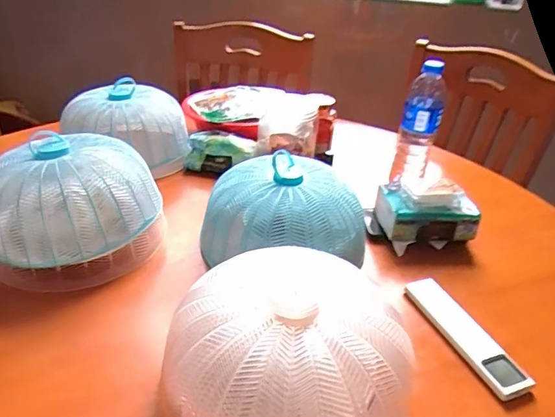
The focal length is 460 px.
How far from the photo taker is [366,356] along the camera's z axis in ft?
1.214

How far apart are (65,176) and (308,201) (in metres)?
0.325

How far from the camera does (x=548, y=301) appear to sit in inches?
24.31

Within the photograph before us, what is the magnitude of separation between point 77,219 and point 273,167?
286 mm

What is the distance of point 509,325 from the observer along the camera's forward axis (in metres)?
0.571

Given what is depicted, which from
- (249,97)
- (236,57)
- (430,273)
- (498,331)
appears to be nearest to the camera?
(498,331)

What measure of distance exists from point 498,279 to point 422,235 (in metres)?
0.121

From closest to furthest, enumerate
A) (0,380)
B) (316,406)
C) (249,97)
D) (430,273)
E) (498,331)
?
(316,406)
(0,380)
(498,331)
(430,273)
(249,97)

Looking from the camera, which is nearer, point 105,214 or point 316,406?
point 316,406

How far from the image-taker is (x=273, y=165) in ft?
2.102

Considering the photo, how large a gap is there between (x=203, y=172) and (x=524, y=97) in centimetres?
79.3

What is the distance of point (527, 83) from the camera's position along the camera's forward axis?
1.089 m

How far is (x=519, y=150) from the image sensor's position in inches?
44.16

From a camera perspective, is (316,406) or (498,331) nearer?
(316,406)

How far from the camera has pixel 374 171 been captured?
1.033 meters

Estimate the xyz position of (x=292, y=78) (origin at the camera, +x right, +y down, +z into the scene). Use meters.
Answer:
(0.044, -0.377, 1.321)

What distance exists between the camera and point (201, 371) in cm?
37.2

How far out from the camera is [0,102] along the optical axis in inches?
77.41

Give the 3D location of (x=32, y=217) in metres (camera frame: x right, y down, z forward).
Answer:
(-0.322, 0.012, 0.597)

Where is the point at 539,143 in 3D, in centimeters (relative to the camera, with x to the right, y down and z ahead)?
(62.3, -15.3, 108.1)

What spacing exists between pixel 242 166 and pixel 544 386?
0.456 m

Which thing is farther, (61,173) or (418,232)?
(418,232)

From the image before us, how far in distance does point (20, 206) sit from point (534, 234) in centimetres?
78.9
